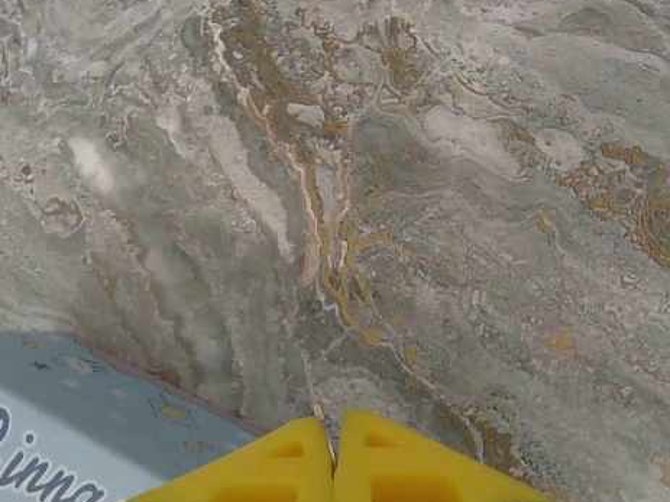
The z-distance from the camera to the key located at x=311, y=395 is 8.0 inches.
In camera coordinates, the spot at x=427, y=372 has a depth of 7.6 inches.
The range from the camera to the spot at x=22, y=133 is 9.9 inches.
